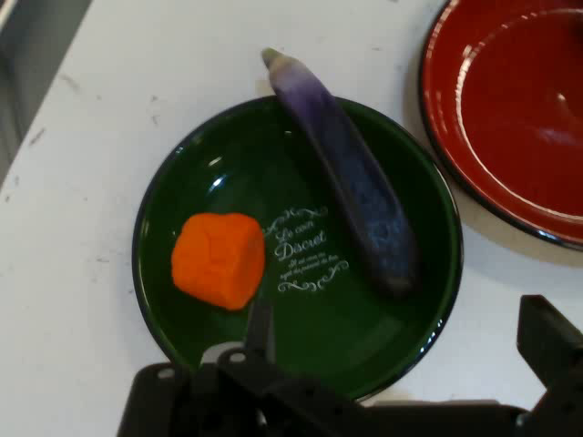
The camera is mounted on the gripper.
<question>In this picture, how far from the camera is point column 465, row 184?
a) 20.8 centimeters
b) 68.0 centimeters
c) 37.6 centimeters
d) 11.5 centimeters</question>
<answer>c</answer>
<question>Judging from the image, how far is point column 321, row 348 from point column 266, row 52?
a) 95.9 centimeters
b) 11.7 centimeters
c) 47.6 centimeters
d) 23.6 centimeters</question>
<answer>d</answer>
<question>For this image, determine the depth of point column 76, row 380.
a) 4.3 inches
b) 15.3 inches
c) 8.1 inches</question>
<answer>b</answer>
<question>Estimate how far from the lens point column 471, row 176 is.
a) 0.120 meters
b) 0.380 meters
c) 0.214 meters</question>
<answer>b</answer>
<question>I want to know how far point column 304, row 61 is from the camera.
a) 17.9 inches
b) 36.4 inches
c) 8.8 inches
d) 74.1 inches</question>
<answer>a</answer>
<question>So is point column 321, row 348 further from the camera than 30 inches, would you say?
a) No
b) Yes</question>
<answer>a</answer>
